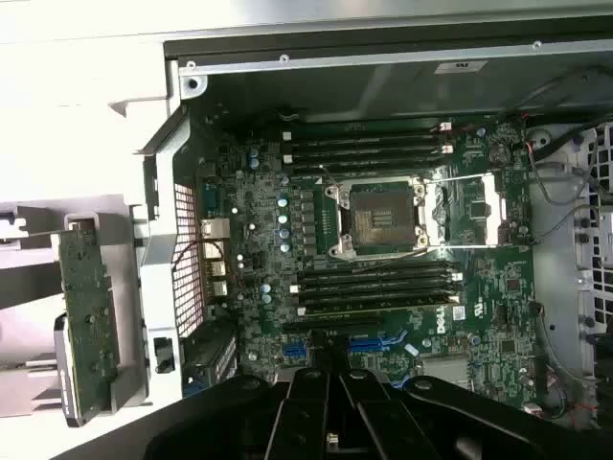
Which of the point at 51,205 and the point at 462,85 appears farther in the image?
the point at 51,205

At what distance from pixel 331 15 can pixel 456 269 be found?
0.25 meters

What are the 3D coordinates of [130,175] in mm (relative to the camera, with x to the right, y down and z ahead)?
(-101, -34, 216)

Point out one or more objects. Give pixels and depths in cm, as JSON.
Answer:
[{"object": "gpu", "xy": [85, 315], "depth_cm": 30.6}, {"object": "square socket", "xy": [386, 218], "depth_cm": 35.1}]

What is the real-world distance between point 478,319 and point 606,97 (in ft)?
0.74

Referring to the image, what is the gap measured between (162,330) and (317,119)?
22.8 centimetres

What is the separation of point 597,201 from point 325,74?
0.30m

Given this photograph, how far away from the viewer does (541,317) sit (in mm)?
362

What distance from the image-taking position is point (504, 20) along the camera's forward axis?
0.20 meters

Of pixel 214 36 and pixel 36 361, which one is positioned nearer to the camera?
pixel 214 36

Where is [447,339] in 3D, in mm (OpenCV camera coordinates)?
(135, 100, 357)

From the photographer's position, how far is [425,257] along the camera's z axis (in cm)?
35.3

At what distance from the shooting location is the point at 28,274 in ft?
1.01

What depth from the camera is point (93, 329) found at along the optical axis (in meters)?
0.32

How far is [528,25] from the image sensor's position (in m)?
0.20

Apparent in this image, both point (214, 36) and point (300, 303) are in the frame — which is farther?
point (300, 303)

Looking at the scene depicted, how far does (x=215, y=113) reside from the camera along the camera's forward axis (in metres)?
0.28

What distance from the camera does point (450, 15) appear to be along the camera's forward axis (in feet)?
0.65
